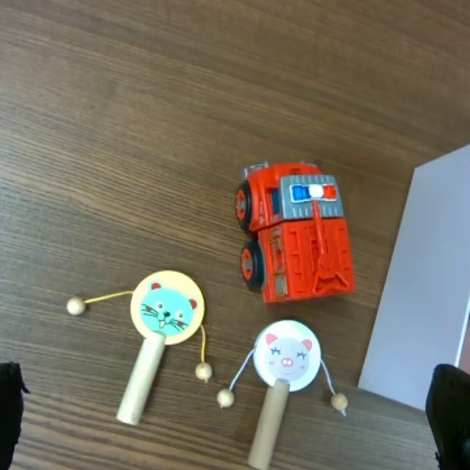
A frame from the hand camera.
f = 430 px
- the rattle seen at (167,299) forward distance from tips along the approach axis: 0.170 m.
- range to the handle seen at (144,371) from gripper tips: 0.194 m.
- the red toy car L/R of the jaws: Right.
- gripper approach distance the red toy car: 0.169 m.
